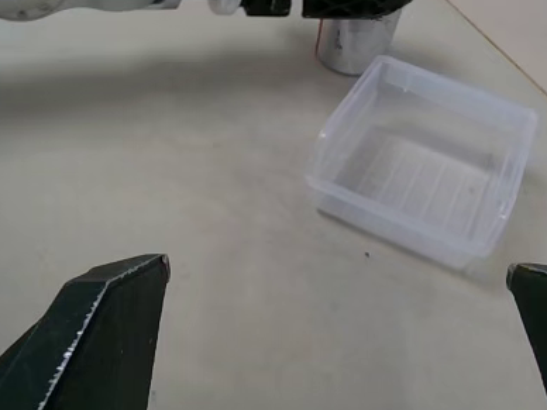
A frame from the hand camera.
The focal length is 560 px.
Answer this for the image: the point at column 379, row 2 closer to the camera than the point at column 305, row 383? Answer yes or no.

no

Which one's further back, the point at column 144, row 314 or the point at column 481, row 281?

the point at column 481, row 281

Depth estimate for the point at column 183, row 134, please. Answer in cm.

~33.2 centimetres

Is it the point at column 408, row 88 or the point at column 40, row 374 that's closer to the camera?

the point at column 40, row 374

